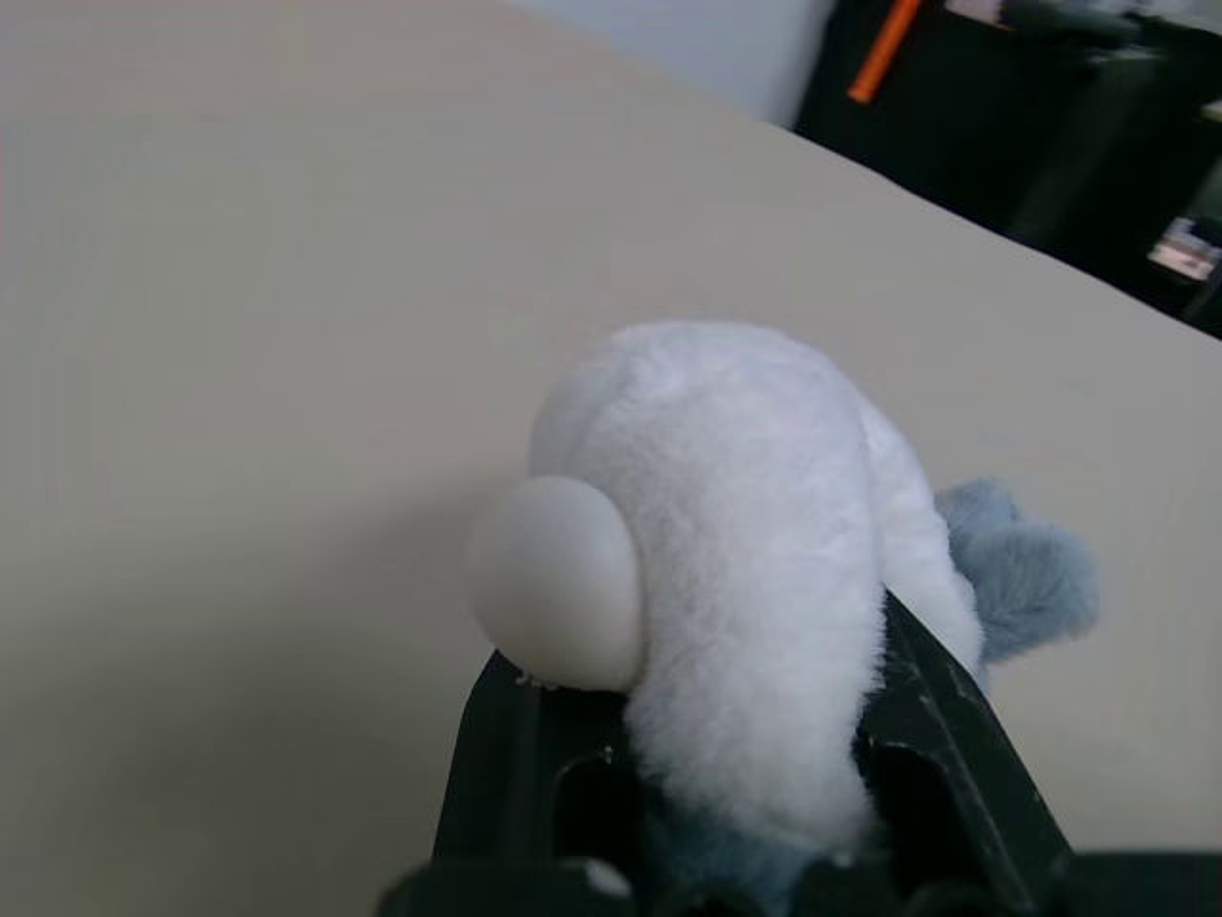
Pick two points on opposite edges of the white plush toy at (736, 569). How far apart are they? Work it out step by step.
True size: about 4.0 cm
Edges: (532, 434), (878, 663)
Size in pixels = sqrt((878 - 532)^2 + (663 - 434)^2) = 415 px
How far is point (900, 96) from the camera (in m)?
0.871
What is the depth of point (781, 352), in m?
0.077
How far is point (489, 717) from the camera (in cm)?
6.6
